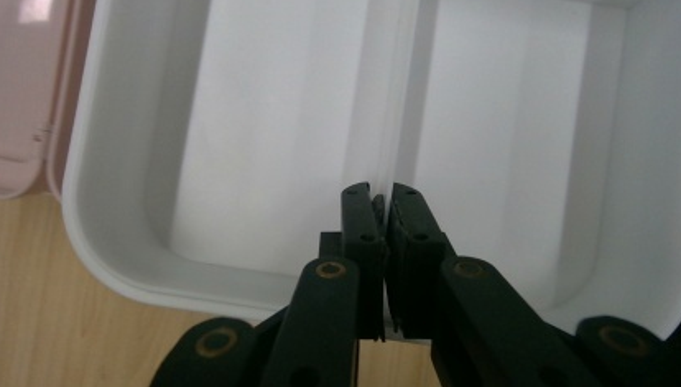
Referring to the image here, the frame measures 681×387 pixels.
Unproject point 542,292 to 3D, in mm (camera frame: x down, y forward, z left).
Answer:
(52, 188, -107)

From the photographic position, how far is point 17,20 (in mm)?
243

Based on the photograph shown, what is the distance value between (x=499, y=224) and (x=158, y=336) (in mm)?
296

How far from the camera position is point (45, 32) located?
0.786ft

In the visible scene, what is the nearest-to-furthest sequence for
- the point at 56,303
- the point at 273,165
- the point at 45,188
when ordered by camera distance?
the point at 273,165 → the point at 45,188 → the point at 56,303

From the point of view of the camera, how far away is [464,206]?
0.19 meters

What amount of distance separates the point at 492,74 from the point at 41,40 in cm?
29.0

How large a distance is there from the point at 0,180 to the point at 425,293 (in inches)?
10.68

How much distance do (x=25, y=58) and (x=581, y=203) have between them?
36.0 cm

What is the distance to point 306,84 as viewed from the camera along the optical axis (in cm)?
18.7

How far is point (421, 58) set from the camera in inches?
7.34

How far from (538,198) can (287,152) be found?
0.443 ft

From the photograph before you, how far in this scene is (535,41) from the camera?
18.9 centimetres

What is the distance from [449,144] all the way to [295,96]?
0.279 feet

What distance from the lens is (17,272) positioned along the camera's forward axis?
1.081 ft

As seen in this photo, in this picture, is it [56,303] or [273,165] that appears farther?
[56,303]

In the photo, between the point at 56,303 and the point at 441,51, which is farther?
the point at 56,303

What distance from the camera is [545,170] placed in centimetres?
18.9

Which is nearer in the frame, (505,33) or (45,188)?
(505,33)

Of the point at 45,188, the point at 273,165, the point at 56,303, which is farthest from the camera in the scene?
the point at 56,303

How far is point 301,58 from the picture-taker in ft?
0.61

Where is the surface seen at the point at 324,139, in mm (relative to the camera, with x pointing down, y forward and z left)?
(-28, 186, 8)

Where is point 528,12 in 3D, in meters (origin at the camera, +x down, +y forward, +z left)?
(-0.097, 0.189, -0.101)
